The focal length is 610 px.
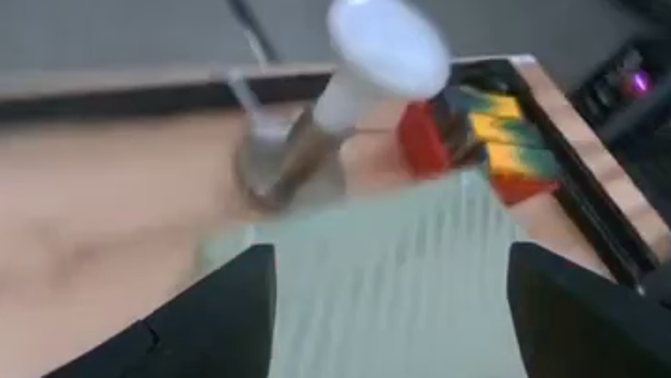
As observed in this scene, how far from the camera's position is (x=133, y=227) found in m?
0.421

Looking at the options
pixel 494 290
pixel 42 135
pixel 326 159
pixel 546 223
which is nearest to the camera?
pixel 494 290

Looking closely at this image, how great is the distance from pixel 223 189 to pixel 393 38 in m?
0.179

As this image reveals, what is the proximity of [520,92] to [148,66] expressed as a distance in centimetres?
119.5

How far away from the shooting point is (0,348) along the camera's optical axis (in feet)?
1.110

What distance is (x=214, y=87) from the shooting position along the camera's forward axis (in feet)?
1.678

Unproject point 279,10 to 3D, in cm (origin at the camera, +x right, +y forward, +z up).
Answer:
(-20.0, 214.1, 63.9)

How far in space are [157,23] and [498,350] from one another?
5.567 feet

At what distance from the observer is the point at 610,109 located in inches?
93.45

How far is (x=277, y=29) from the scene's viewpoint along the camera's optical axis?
2067mm

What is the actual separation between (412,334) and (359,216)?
0.069 metres

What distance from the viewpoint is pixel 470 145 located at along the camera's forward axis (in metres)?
0.567

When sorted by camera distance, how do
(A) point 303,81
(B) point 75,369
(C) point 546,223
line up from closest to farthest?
(B) point 75,369 → (A) point 303,81 → (C) point 546,223

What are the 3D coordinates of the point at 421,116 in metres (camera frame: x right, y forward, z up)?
(0.085, 0.592, 0.071)

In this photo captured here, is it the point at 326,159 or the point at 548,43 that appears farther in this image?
the point at 548,43

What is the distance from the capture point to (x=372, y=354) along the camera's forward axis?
0.949ft

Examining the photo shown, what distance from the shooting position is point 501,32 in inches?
115.41

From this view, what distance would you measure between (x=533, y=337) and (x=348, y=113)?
0.345 meters

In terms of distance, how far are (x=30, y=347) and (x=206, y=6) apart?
1.765 meters

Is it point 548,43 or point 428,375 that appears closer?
point 428,375

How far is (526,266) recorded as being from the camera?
0.099m

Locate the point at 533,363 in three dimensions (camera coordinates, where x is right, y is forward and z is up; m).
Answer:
(0.031, 0.096, -0.028)

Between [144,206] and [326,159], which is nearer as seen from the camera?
[144,206]
